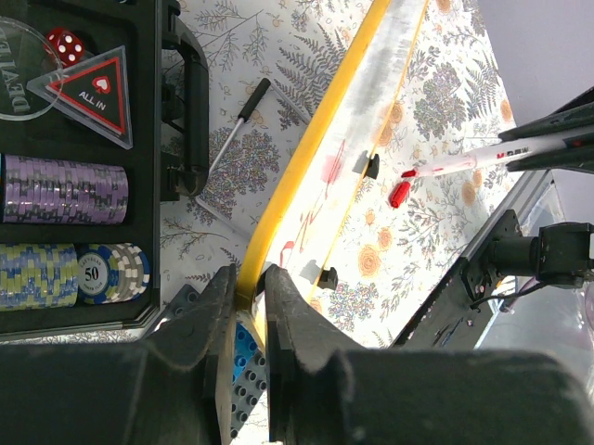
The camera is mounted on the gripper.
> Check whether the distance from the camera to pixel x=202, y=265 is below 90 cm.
Yes
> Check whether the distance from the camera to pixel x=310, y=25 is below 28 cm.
No
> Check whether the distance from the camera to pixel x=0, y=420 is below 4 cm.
Yes
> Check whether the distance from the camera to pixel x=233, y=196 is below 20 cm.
No
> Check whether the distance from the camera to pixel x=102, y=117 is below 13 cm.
No
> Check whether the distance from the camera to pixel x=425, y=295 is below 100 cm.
Yes
